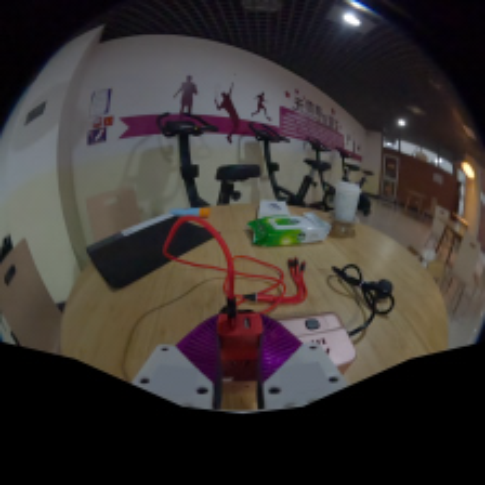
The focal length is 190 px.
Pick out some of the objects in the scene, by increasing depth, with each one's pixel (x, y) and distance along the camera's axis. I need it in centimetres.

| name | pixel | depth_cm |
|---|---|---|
| pink power strip | [330, 332] | 18.1 |
| black power cord | [373, 293] | 26.8 |
| red charging cable | [276, 295] | 28.1 |
| black laptop | [124, 258] | 36.5 |
| green wet wipes package | [267, 230] | 45.9 |
| plastic cup | [347, 195] | 49.0 |
| white box | [269, 208] | 64.5 |
| wooden chair | [111, 213] | 100.4 |
| exercise bike | [228, 176] | 101.8 |
| exercise bike | [263, 133] | 191.6 |
| exercise bike | [328, 191] | 289.0 |
| exercise bike | [364, 206] | 357.6 |

